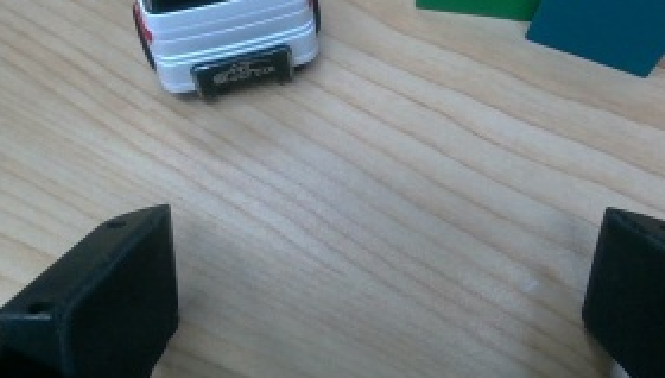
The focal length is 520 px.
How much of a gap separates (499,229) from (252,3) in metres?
0.071

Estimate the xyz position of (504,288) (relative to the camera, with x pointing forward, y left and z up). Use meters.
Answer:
(0.103, -0.034, -0.020)

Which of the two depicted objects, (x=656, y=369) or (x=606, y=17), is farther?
(x=606, y=17)

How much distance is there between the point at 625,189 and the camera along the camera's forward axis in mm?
115

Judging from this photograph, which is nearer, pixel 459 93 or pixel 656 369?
pixel 656 369

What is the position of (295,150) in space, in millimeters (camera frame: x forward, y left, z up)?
(120, 9, 9)

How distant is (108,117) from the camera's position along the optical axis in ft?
0.409

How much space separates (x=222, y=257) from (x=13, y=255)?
0.044 metres

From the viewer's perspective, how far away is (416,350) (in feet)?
0.316

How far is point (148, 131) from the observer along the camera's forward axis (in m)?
0.122

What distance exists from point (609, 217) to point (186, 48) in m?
0.089

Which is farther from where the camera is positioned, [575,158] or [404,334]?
[575,158]

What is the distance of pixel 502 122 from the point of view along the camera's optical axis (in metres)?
0.124

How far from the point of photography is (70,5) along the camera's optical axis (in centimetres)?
14.4

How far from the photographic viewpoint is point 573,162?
0.387 feet

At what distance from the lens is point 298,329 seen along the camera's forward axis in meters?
0.099

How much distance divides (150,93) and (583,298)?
10.8cm
